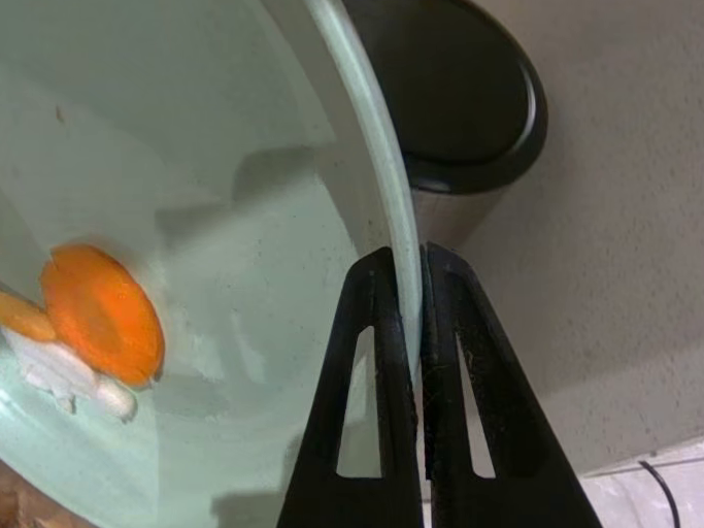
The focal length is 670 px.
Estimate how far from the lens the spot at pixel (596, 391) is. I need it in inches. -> Roughly 19.6 in
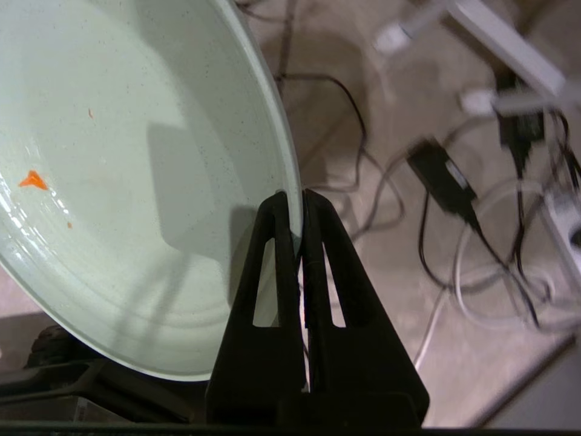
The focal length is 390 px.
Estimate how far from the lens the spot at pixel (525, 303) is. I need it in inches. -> Roughly 27.6 in
